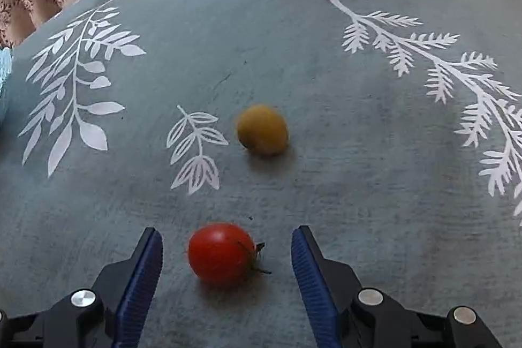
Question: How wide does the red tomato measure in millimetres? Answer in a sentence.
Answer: I'd estimate 27 mm.

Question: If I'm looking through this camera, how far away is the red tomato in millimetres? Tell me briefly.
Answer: Roughly 123 mm from the viewpoint.

